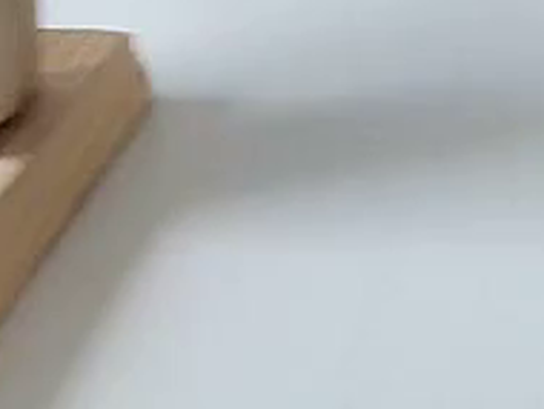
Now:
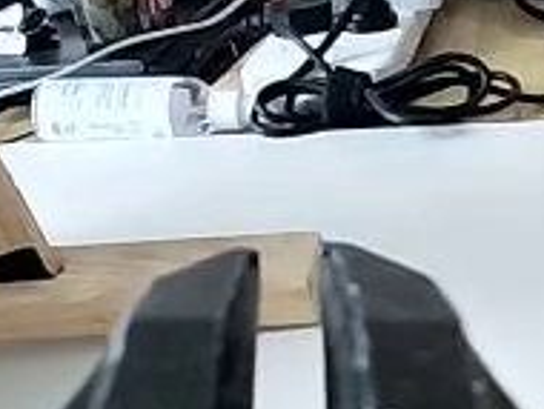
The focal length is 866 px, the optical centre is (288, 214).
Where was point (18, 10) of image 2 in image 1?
out of view
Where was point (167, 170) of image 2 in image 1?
out of view
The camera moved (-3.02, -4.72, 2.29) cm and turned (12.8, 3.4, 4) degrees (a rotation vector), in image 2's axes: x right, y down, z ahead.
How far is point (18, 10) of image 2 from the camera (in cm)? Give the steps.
Same point in image 1: out of view, so can't triangulate
Depth by eye ~ 63.3 cm
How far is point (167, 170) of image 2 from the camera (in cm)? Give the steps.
Same point in image 1: out of view, so can't triangulate
Depth by eye ~ 44.4 cm
